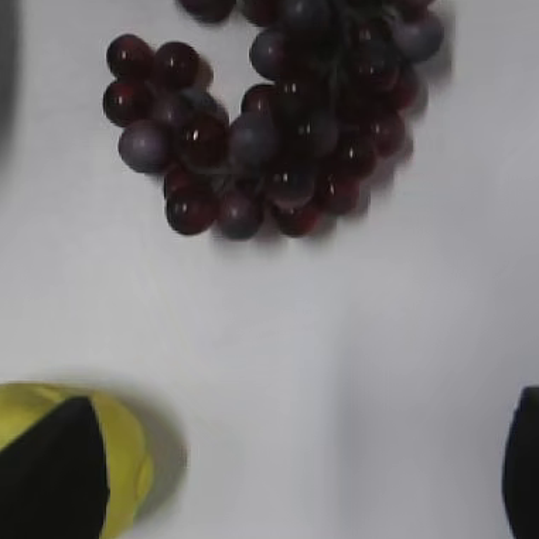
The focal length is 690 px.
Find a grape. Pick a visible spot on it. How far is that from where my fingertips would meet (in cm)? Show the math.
Where the fingertips would meet: at (310, 452), depth: about 12.1 cm
Grape: at (286, 120), depth: about 24.7 cm
Ahead = object depth - fingertip depth = 24.7 - 12.1 = 12.6 cm
Right of the fingertips: about -1.0 cm
Down from the fingertips: about -9.1 cm
Distance = sqrt(ahead^2 + right^2 + down^2) = sqrt(12.6^2 + (-1.0)^2 + (-9.1)^2) = 15.6 cm
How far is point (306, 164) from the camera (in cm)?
25.4
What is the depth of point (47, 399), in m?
0.246
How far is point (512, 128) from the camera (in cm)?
28.6
